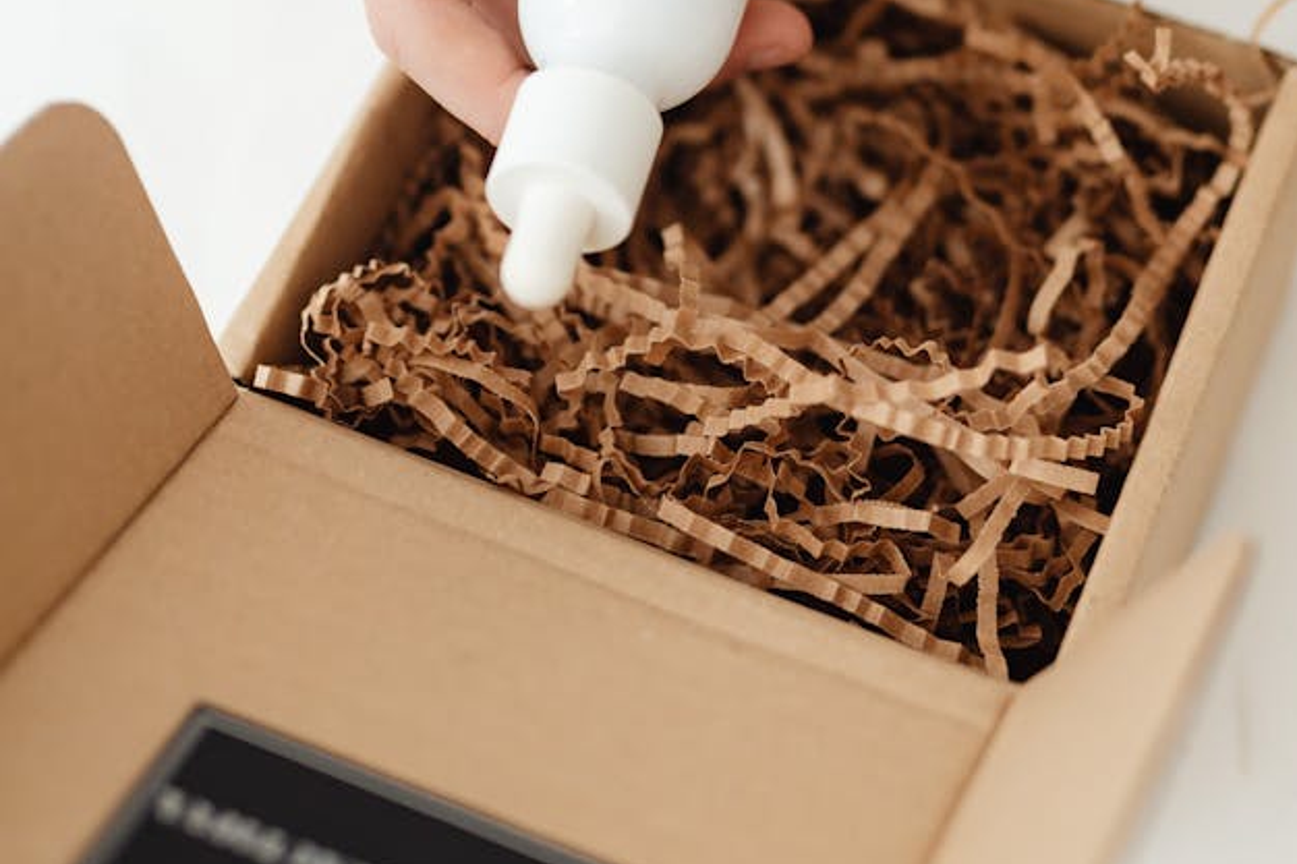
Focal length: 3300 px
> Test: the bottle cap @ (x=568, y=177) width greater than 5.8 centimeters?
no
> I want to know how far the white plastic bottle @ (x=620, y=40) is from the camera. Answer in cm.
I'd estimate 57.3 centimeters.
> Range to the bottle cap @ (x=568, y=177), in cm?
The depth is 55.5 centimeters.
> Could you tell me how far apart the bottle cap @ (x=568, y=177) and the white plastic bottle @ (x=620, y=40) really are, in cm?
3.0 centimeters
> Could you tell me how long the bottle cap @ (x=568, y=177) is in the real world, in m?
My estimate is 0.041 meters.
